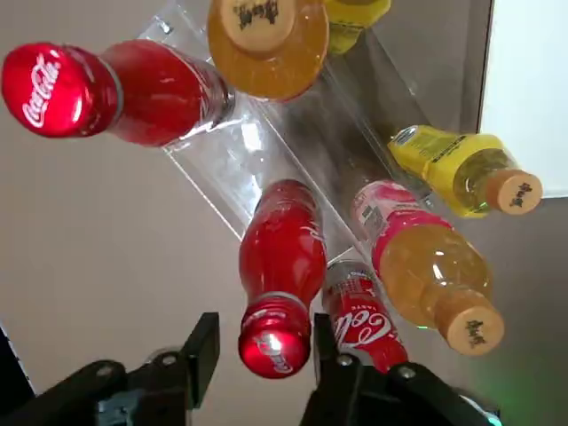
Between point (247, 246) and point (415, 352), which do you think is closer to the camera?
point (247, 246)

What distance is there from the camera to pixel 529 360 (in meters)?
0.526

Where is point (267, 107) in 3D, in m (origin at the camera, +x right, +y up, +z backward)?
(-0.015, 0.090, -0.280)

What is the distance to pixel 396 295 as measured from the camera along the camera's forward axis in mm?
220

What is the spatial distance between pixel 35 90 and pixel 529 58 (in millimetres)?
485

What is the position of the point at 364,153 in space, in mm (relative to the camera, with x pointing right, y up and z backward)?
(99, 82, -434)

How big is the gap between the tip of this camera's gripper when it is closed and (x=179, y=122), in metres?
0.105

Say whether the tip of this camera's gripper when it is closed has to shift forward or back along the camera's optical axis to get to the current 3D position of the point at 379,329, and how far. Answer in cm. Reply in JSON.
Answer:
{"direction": "forward", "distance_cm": 6.6}

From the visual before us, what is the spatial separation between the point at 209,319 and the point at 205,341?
0.016m

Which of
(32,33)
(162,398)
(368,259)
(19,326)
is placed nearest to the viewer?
(162,398)

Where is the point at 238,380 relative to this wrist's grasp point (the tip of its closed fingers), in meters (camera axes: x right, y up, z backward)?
(-0.068, -0.211, -0.396)

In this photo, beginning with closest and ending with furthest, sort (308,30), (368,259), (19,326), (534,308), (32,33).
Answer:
1. (308,30)
2. (368,259)
3. (32,33)
4. (534,308)
5. (19,326)

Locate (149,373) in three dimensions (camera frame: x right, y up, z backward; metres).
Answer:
(-0.040, -0.046, -0.101)

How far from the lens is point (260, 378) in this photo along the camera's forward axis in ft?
1.806

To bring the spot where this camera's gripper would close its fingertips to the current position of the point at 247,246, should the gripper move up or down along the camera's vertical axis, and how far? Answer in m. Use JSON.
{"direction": "up", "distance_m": 0.035}

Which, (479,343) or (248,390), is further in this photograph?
(248,390)

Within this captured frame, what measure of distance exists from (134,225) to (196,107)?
35.0 centimetres

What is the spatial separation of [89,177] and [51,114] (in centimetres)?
40.3

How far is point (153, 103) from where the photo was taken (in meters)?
0.142

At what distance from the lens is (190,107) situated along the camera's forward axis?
6.57 inches

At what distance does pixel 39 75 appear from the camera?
9.7cm

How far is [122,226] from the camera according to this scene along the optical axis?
1.558 ft

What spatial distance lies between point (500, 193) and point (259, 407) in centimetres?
51.4

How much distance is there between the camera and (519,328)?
50.9 cm

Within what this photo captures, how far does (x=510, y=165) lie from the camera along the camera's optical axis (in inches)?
9.77

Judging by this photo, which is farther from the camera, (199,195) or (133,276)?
(133,276)

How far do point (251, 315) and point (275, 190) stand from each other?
0.145 m
